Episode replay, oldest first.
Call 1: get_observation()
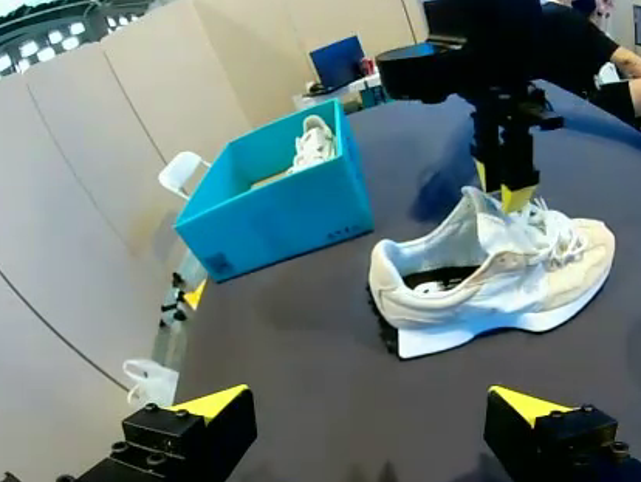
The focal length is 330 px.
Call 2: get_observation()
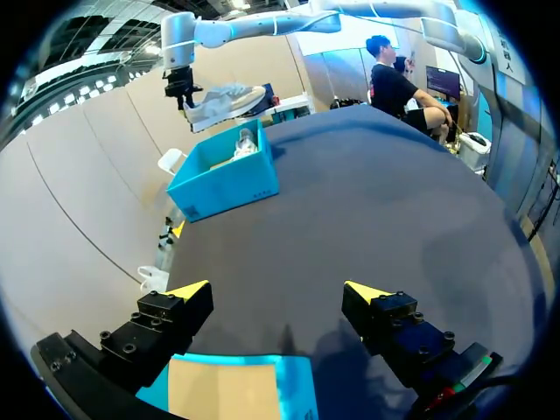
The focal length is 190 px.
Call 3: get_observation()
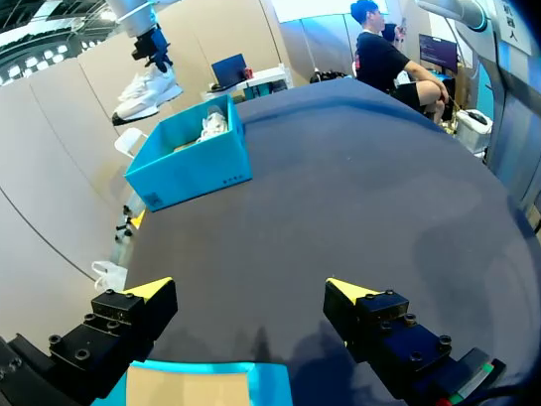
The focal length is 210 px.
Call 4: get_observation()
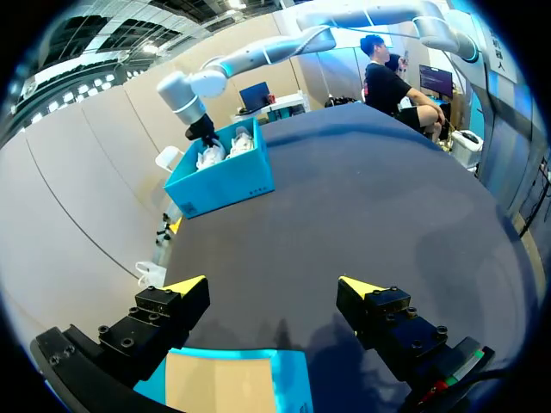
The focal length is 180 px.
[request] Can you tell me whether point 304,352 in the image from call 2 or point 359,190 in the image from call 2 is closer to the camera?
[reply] point 304,352 in the image from call 2
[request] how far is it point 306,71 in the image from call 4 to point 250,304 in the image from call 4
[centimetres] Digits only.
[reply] 241.9
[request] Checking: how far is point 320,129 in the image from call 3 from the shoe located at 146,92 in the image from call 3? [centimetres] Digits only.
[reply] 50.4
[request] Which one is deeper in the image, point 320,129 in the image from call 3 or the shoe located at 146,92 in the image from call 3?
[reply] point 320,129 in the image from call 3
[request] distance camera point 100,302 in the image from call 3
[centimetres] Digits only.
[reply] 5.5
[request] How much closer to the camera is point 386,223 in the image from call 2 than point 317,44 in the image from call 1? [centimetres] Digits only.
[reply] 178.2
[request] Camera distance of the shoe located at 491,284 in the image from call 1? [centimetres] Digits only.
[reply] 25.5
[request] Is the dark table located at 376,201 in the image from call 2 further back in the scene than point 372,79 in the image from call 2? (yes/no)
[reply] No.
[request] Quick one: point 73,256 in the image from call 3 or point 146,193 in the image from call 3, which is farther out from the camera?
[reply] point 73,256 in the image from call 3
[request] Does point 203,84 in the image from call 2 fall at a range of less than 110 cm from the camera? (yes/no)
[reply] No.
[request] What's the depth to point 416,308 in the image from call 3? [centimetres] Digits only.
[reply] 22.5
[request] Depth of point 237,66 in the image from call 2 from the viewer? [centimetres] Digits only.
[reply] 174.4
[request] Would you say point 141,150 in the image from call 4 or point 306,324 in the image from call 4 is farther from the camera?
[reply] point 141,150 in the image from call 4
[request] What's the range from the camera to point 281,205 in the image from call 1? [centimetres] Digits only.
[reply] 48.3
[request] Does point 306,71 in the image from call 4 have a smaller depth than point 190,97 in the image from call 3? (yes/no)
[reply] Yes.
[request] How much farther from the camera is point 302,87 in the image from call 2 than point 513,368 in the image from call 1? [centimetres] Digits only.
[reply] 165.1
